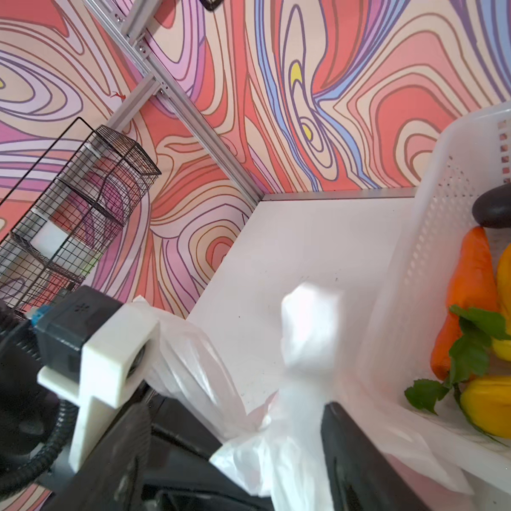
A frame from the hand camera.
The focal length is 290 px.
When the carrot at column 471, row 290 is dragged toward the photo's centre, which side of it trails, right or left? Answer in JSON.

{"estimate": "right"}

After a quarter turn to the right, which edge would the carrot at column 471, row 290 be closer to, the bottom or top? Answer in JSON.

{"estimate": "bottom"}

